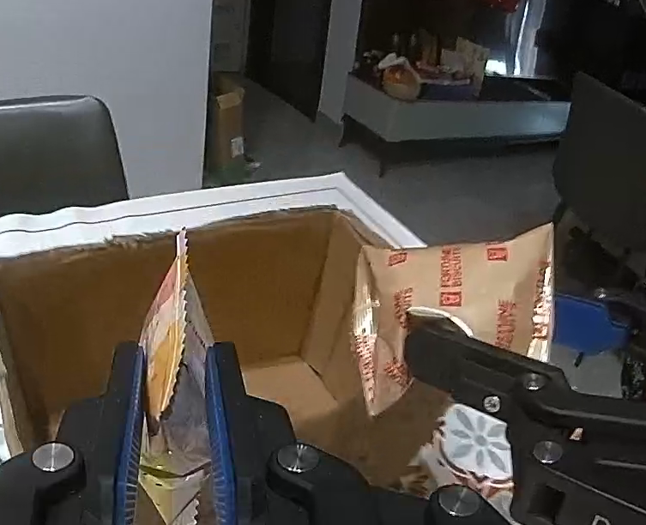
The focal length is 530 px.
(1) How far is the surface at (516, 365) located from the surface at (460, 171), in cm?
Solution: 274.1 centimeters
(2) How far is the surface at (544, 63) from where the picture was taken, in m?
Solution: 3.372 meters
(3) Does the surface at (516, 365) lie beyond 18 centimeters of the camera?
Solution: no
